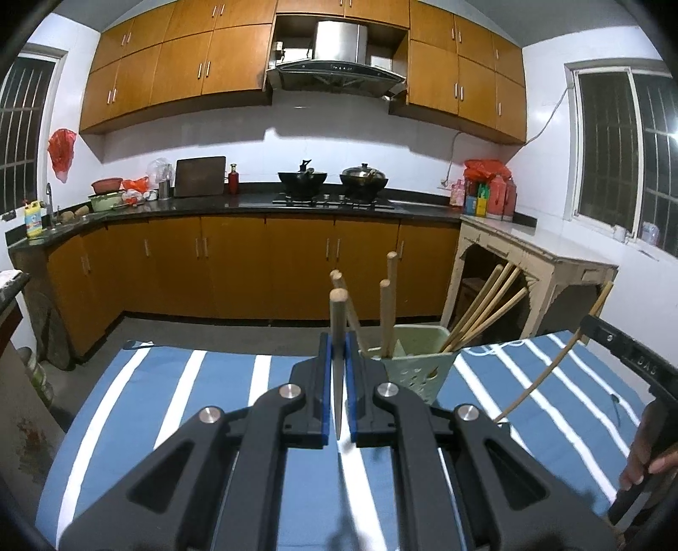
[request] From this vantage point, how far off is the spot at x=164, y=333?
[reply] I'd estimate 138 cm.
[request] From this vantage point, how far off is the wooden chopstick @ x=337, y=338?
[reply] I'd estimate 11 cm.
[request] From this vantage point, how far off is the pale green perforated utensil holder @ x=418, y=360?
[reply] I'd estimate 29 cm.
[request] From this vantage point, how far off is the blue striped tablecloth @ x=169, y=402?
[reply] I'd estimate 32 cm.
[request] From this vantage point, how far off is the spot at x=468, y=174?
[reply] I'd estimate 184 cm.
